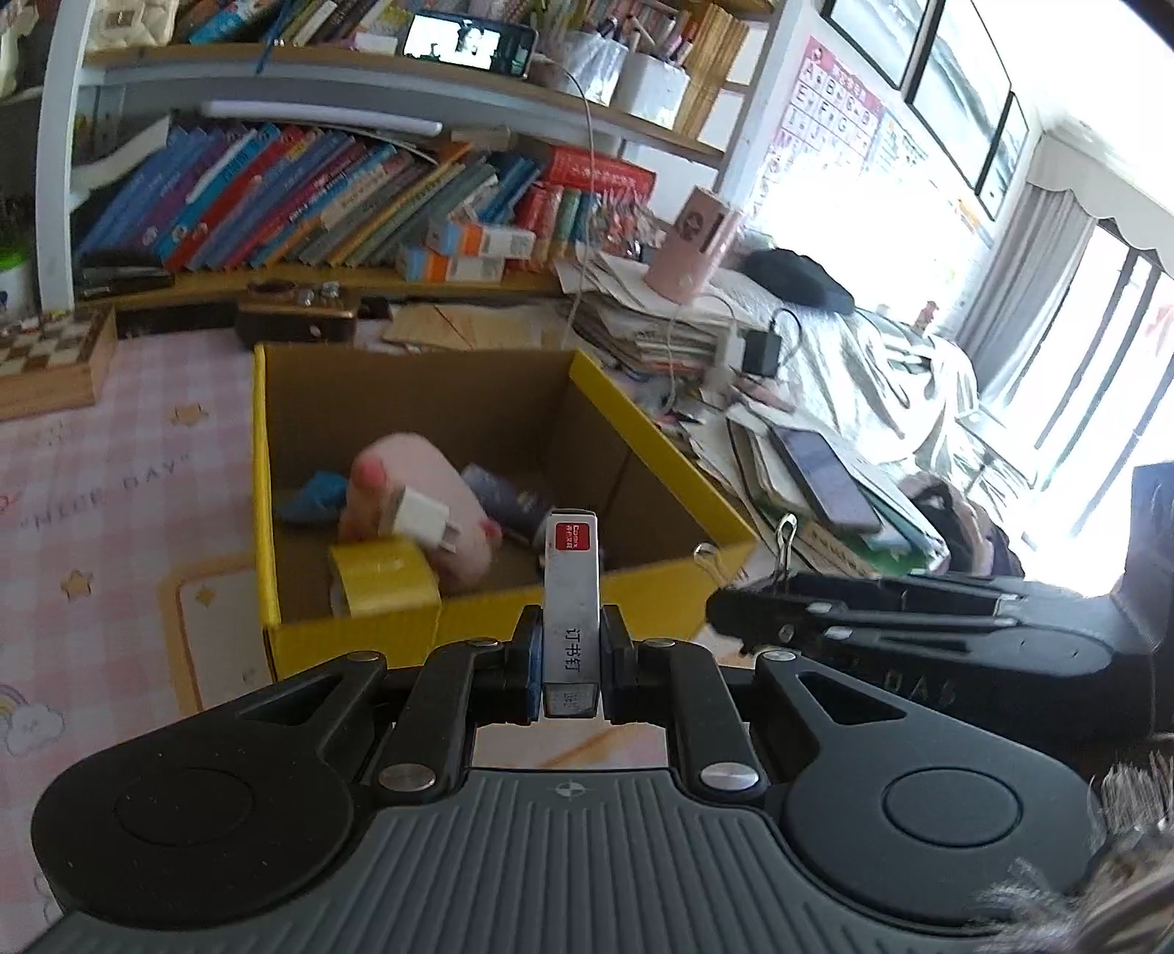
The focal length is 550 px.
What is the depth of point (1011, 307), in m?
2.556
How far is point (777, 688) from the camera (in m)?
0.080
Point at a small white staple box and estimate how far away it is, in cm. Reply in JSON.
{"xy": [571, 602], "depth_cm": 12.3}
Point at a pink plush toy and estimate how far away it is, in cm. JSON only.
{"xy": [419, 485], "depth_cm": 31.2}
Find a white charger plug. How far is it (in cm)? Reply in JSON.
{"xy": [426, 522], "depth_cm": 28.7}
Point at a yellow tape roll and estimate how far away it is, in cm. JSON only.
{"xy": [386, 577], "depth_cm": 23.8}
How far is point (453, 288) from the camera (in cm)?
70.1
